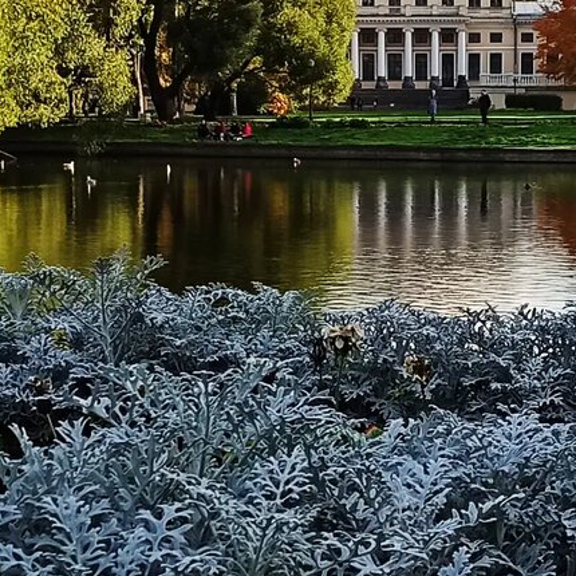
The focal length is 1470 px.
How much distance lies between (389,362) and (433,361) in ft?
0.61

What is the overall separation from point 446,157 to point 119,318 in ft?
111

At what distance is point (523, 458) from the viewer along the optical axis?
3904mm

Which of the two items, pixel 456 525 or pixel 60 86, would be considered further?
pixel 60 86

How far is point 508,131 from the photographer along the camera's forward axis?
47.0 m

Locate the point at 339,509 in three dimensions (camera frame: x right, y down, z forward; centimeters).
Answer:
(12, 53, 353)

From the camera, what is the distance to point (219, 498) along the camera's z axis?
3.21 meters

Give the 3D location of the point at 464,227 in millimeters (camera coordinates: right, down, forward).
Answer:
(2610, -903, 21608)

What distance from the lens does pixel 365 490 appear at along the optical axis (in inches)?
140

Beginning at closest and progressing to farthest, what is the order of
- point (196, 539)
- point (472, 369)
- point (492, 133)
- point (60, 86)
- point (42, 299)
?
1. point (196, 539)
2. point (472, 369)
3. point (42, 299)
4. point (60, 86)
5. point (492, 133)

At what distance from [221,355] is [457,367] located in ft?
3.45

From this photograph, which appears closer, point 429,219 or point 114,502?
point 114,502

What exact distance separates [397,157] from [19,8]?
11.3 metres

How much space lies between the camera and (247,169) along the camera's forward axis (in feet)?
123

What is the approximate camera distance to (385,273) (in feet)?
51.3

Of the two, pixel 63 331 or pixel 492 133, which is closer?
pixel 63 331

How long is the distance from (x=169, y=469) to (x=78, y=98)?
39008 millimetres

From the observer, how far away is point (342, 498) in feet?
11.7

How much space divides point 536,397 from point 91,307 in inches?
87.1

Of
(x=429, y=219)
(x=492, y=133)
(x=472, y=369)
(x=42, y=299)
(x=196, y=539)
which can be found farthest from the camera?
(x=492, y=133)

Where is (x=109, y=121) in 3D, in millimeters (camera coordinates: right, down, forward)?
(-5568, -5225, 46310)

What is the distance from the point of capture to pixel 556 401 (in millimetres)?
5723

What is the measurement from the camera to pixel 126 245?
18554mm
